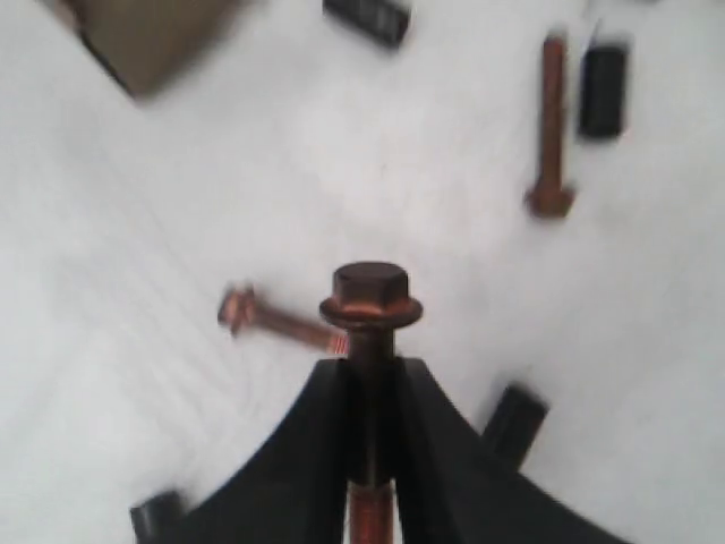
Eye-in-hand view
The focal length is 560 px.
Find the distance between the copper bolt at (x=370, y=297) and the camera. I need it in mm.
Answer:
100 mm
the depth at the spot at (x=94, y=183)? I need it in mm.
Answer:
226 mm
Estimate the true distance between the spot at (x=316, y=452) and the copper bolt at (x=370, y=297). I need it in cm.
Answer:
2.9 cm
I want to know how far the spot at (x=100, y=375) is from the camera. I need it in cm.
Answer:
22.3 cm
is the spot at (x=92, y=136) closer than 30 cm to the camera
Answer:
Yes
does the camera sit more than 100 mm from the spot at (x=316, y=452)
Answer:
No
